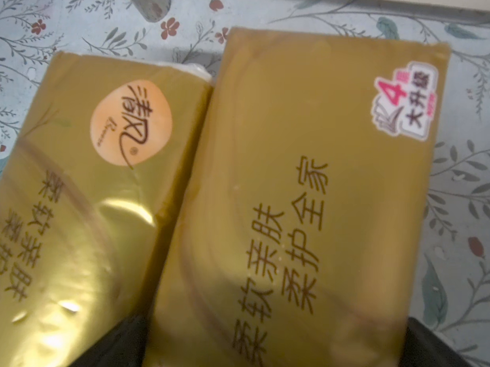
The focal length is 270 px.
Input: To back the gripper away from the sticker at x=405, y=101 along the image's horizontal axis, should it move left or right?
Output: left
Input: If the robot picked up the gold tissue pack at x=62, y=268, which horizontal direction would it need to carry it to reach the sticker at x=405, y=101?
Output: right
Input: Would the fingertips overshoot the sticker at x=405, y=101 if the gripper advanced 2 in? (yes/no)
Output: yes
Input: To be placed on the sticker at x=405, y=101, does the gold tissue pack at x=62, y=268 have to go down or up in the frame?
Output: up
